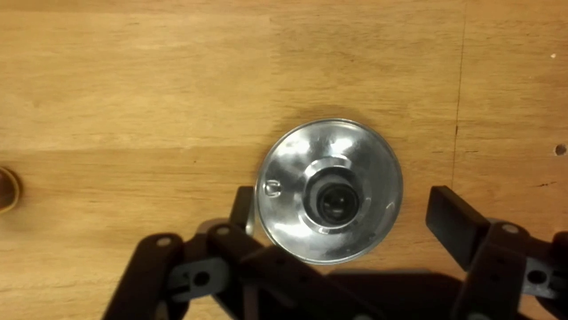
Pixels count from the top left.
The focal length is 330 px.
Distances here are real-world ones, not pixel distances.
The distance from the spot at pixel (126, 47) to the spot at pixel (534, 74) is 26 centimetres.
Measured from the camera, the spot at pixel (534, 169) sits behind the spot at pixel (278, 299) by 14 centimetres.
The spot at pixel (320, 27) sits 20 centimetres from the camera.
